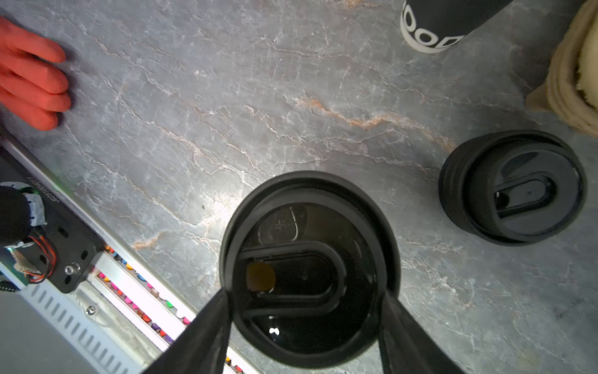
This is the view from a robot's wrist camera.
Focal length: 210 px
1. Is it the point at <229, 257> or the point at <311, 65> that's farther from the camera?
The point at <311, 65>.
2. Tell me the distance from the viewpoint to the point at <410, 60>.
About 205 millimetres.
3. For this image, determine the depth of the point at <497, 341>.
About 205 millimetres.
